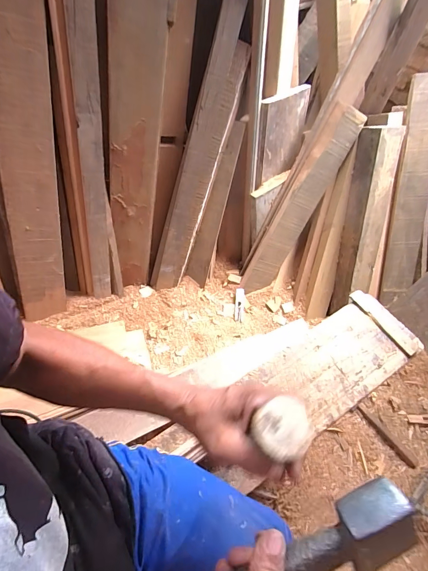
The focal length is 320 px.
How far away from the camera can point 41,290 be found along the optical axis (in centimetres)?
87.8

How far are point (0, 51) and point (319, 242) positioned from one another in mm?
1012

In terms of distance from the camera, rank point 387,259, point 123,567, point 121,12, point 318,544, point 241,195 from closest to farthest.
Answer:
point 318,544 < point 123,567 < point 121,12 < point 241,195 < point 387,259

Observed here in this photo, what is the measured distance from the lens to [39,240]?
2.611 feet

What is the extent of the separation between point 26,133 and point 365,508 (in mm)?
822

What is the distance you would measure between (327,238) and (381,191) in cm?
22.2

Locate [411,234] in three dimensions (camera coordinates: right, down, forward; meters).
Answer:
(0.745, -0.193, 1.192)

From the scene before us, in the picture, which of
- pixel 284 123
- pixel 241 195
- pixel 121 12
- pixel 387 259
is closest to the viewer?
pixel 121 12

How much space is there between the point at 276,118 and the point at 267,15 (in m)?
0.231

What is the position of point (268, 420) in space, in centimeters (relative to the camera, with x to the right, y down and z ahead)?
(4.8, 11.8, 27.8)

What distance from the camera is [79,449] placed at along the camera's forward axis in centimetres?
41.7

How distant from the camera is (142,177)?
838mm

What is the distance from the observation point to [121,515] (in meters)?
0.387

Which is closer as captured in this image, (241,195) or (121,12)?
(121,12)

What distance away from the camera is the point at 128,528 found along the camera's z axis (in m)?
0.386

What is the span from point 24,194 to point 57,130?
0.537ft

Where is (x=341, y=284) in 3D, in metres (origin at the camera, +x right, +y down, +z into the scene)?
(0.484, -0.003, 1.200)

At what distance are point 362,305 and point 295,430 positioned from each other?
62.6cm

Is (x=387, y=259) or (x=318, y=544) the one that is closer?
(x=318, y=544)

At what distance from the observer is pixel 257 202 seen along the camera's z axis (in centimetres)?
104.5

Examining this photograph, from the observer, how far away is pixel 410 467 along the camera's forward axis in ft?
3.585

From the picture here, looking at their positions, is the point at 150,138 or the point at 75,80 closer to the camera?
the point at 75,80

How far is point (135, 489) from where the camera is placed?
418 mm
